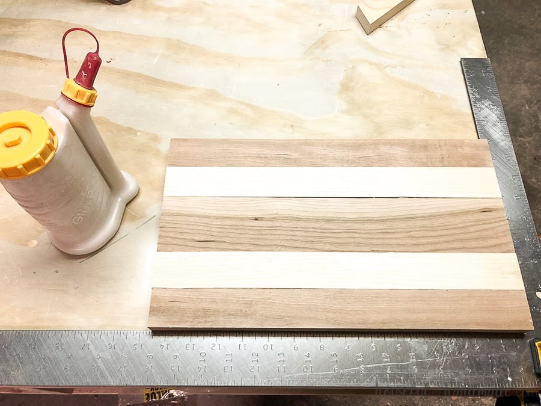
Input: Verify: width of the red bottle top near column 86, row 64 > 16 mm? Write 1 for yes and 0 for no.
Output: 1
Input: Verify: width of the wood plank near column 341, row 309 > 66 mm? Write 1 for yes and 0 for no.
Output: 0
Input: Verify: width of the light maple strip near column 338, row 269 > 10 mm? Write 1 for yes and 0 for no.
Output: 1
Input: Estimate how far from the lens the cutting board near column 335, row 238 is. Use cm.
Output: Depth: 55.0 cm.
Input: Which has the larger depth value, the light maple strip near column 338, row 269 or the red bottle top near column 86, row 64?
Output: The light maple strip is further away.
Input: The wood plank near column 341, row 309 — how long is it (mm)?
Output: I'd say 366 mm.
